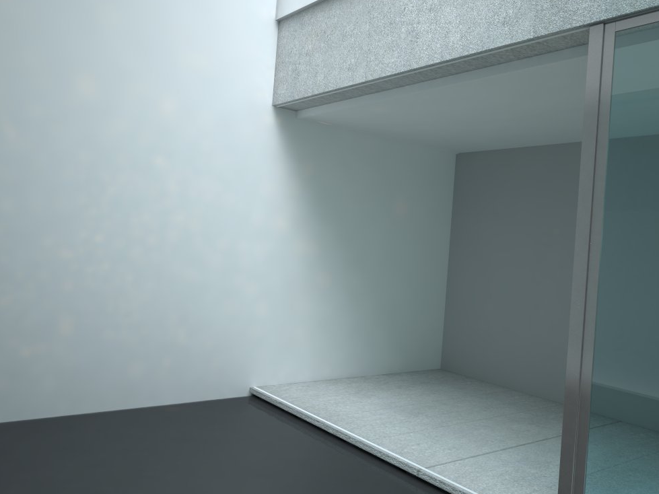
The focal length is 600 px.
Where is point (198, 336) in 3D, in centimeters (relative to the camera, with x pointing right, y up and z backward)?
(-89, -61, -407)

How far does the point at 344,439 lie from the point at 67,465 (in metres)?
1.45

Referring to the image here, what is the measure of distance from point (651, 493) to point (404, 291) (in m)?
3.16

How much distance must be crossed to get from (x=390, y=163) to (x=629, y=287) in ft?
9.84

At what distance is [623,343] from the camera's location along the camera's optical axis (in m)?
2.23

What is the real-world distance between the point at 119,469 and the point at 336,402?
64.2 inches

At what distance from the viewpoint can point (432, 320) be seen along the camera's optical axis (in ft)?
17.9

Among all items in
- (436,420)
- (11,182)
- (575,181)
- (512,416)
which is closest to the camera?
(11,182)

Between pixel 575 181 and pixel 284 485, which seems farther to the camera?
pixel 575 181

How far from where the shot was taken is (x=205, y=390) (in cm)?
412

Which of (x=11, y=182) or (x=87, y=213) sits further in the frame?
(x=87, y=213)

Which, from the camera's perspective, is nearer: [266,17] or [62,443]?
[62,443]

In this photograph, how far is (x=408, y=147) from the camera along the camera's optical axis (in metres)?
5.16

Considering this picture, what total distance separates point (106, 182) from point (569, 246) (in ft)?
11.0

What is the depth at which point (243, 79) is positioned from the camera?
416 centimetres

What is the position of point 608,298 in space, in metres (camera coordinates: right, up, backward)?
(1.07, -0.20, -2.28)

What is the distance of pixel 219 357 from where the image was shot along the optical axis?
417cm

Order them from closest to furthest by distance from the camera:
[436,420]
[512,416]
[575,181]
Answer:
[436,420] → [512,416] → [575,181]

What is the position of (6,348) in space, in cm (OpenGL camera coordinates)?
(-181, -57, -337)

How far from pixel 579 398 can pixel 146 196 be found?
2746 mm

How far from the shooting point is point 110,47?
361 cm

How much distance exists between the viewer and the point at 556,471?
3107mm

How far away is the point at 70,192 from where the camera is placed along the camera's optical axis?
3.52 meters
